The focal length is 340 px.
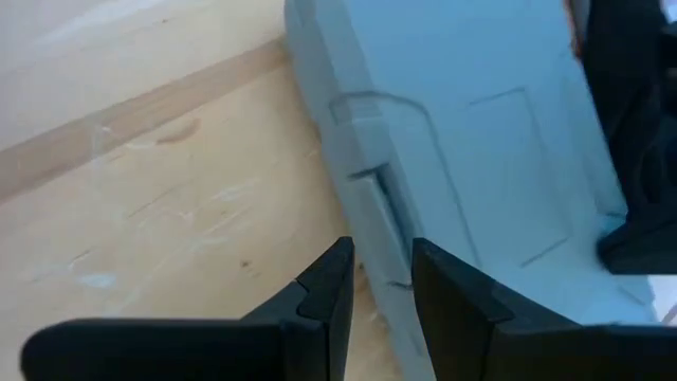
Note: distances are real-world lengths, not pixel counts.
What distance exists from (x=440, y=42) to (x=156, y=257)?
0.136m

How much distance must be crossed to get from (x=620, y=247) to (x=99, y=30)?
0.750 ft

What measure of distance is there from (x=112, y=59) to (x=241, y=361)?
14.2cm

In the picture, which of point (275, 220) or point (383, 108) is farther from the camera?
point (275, 220)

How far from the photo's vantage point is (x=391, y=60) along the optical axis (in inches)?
4.74

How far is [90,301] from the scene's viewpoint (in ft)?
0.405

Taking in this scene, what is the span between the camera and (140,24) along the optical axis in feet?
0.446

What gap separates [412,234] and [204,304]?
87 mm

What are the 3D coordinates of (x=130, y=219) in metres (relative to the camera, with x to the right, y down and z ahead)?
(-0.080, 0.010, 0.130)

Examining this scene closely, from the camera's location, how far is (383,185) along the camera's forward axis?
0.410ft

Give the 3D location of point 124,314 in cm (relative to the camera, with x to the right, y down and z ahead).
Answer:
(-8.1, 4.5, 12.7)

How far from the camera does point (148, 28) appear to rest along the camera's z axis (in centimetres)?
13.7

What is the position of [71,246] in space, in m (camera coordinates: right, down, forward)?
(-0.098, 0.019, 0.122)

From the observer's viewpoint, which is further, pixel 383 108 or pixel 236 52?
pixel 236 52

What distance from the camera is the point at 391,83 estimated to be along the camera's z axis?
12.0cm

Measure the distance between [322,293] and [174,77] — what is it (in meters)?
0.117

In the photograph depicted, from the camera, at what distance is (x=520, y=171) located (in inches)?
5.41

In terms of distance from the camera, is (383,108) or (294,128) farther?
(294,128)

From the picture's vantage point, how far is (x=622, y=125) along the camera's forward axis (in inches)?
7.94

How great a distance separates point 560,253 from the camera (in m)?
0.142

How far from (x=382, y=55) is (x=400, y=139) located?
0.030 m
